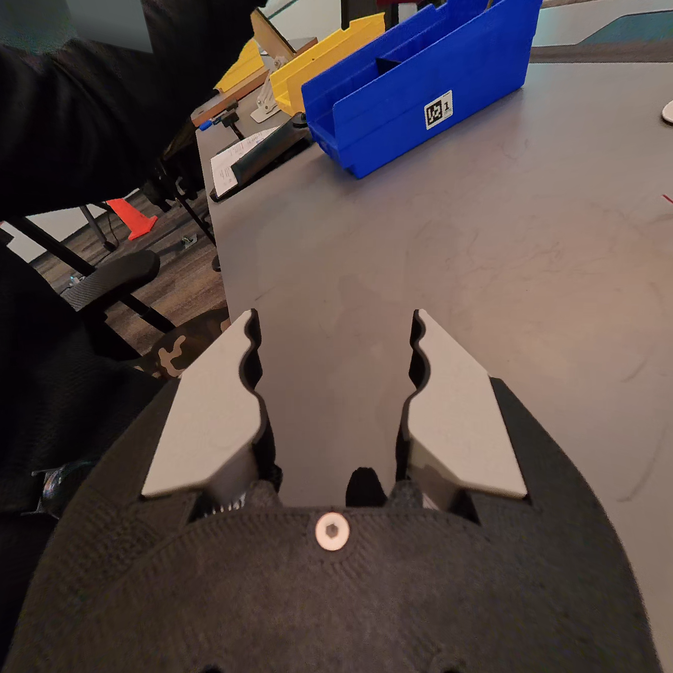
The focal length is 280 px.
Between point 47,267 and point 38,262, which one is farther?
point 38,262

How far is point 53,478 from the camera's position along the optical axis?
0.193 m

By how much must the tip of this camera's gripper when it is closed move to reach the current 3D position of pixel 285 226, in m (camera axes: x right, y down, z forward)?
(-0.080, -0.157, 0.290)

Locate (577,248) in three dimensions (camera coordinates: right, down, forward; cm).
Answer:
(19.4, -7.1, 22.7)

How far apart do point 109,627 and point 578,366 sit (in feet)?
0.767

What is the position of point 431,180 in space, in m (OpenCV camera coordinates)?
(0.121, -0.198, 0.359)

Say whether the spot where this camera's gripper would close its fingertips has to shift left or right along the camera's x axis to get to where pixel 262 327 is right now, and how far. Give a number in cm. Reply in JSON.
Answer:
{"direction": "left", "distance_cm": 8.5}

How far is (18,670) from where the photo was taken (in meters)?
0.038

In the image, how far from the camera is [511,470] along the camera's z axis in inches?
2.50

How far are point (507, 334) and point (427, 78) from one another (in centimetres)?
35.7

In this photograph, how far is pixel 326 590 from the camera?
4.3cm

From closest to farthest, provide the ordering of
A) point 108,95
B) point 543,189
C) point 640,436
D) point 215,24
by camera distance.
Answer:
point 640,436 < point 543,189 < point 108,95 < point 215,24

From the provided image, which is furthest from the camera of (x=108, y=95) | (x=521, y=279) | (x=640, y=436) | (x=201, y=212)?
(x=201, y=212)

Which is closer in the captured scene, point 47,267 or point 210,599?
point 210,599

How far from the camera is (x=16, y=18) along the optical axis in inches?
83.51

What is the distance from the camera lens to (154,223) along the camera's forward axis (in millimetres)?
3230

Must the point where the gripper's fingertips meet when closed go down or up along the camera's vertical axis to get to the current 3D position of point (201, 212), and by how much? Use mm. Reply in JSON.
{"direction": "up", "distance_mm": 1229}

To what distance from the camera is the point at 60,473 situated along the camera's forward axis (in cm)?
19.8

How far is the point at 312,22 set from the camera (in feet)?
12.365

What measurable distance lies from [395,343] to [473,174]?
243mm

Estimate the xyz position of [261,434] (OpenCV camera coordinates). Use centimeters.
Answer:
(-1.9, 2.5, 7.1)

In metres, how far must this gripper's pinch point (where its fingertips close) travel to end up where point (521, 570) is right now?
0.123

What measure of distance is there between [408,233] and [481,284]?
112mm

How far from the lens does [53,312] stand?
263mm

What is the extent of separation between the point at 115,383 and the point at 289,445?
0.190 m

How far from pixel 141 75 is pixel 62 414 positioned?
37.2 centimetres
